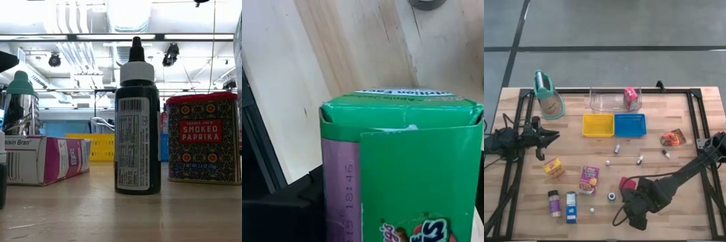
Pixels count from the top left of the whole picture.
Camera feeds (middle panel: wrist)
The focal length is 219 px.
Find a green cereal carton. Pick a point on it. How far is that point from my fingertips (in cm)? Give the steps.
Where the fingertips would meet: at (416, 158), depth ≈ 10.9 cm
Green cereal carton: at (403, 169), depth ≈ 6.0 cm
Forward = object depth - fingertip depth = 6.0 - 10.9 = -4.9 cm
Right of the fingertips ≈ -0.8 cm
Down from the fingertips ≈ -0.5 cm
Straight-line distance = √(forward² + right² + down²) = √((-4.9)² + (-0.8)² + (-0.5)²) = 5.0 cm
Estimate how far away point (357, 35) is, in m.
0.168
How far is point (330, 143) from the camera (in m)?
0.060
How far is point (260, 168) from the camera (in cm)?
20.2
